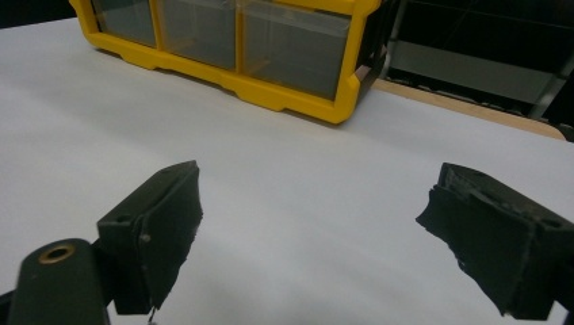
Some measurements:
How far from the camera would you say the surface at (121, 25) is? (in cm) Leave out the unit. 39
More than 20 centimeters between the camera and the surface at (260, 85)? yes
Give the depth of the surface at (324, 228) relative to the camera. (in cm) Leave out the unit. 20
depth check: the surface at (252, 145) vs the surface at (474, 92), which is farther surface at (474, 92)
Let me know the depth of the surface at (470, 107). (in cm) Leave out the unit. 43
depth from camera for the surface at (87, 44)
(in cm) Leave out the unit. 44
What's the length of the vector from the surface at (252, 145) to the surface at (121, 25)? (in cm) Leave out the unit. 28
